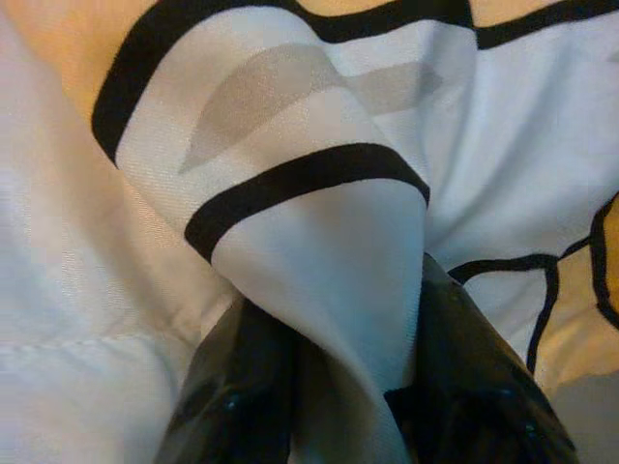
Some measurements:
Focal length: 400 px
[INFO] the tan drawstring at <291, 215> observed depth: No tan drawstring in view
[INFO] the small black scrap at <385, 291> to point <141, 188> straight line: No small black scrap in this image
[INFO] blanket (x, y): <319, 261>
[INFO] closest to lens, point <513, 112> or point <338, 77>: Point <338, 77>
[INFO] camera depth of point <413, 401>: 63 mm
